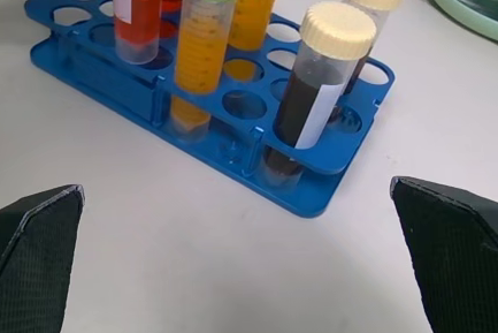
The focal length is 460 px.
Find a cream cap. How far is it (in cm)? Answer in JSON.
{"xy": [337, 30], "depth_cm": 20.9}
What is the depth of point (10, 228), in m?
0.07
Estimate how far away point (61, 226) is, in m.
0.09
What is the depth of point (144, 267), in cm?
24.2
